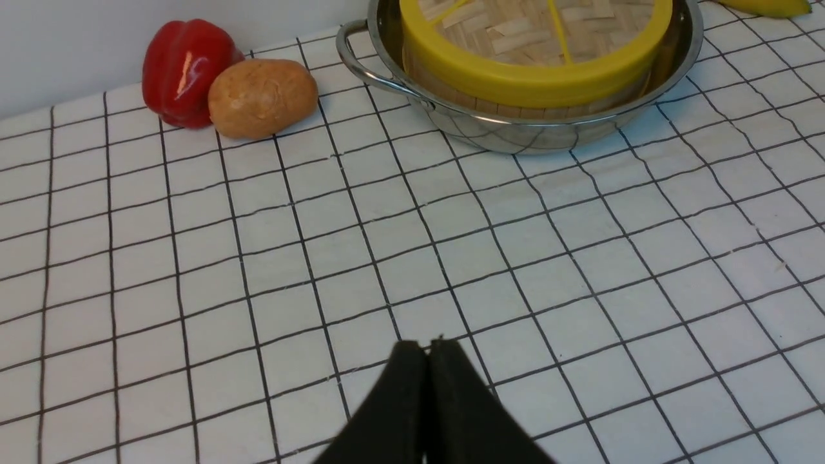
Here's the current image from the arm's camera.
Which way the lid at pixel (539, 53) moves to reach the brown potato, left or right in the image: left.
The red pepper, when compared with the lid in the photo, sits on the left.
